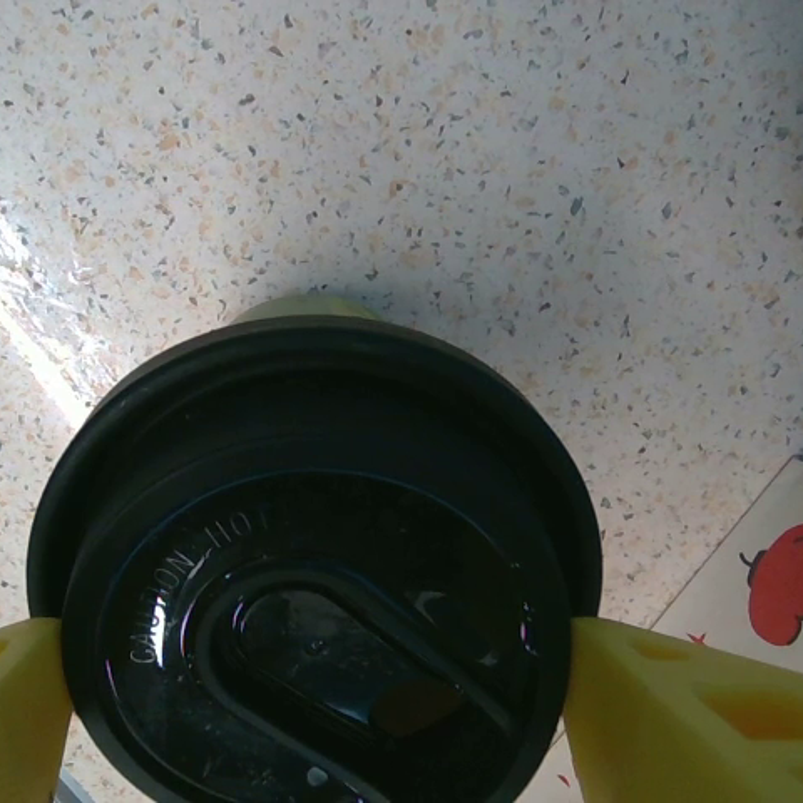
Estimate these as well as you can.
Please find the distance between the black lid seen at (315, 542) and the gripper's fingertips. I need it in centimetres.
1.9 cm
